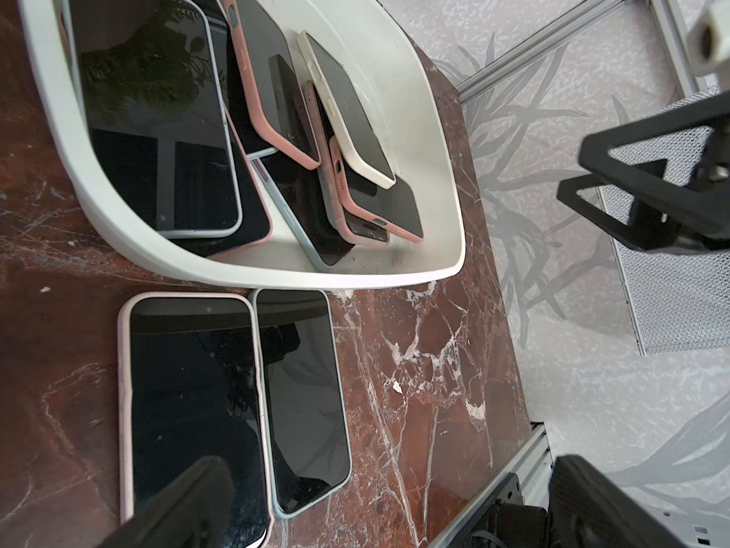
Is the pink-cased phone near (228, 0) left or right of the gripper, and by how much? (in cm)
12.4 cm to the left, more or less.
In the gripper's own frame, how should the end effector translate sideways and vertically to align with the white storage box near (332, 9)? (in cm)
The gripper should go 5.7 cm to the left and 16.4 cm up.
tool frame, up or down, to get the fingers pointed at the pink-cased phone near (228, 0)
To aim directly at the pink-cased phone near (228, 0), the end effector must shift, in its own frame, up.
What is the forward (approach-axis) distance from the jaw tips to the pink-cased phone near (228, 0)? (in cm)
Approx. 26.3 cm.
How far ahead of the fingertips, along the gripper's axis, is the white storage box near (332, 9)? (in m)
Still 0.362 m.
